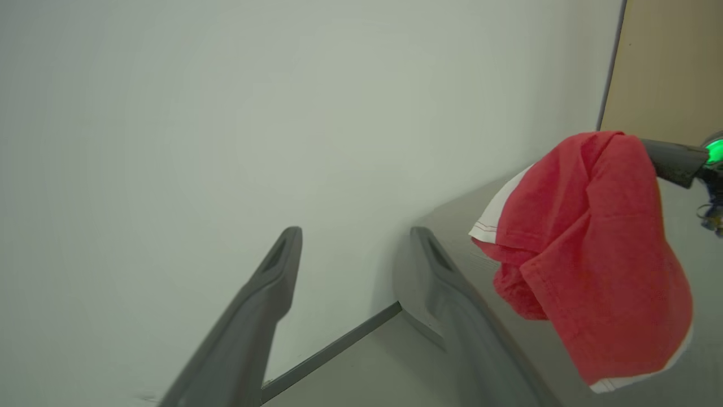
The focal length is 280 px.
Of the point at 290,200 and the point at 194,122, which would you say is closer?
the point at 194,122

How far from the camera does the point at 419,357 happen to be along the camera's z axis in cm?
68.9

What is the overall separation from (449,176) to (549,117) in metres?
0.701

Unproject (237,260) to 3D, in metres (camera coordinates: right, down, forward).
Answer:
(-0.217, 0.115, 0.486)

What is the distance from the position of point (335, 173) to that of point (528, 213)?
1.260 feet

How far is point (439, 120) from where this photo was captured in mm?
708

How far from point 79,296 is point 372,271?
55.7 cm

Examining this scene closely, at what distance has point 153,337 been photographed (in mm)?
431

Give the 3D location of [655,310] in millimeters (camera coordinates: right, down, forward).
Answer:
(212, 82, 184)

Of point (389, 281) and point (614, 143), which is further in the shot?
point (389, 281)

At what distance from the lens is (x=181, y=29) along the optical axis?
342mm

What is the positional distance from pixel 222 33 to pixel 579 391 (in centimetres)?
72.2

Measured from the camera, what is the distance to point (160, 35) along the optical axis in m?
0.332

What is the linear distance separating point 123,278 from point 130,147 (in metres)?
0.192

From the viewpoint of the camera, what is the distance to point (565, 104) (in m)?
1.226

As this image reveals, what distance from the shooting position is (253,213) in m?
0.483

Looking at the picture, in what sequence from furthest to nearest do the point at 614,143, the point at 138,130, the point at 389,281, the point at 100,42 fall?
the point at 389,281 > the point at 138,130 > the point at 100,42 > the point at 614,143

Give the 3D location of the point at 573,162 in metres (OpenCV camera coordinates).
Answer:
(0.171, -0.026, 0.216)

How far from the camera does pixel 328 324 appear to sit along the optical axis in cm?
67.7

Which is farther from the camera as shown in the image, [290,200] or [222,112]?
[290,200]

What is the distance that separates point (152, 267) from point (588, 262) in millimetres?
532

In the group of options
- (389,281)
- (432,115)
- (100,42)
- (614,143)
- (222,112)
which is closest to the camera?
(614,143)

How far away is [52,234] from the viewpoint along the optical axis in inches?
12.77
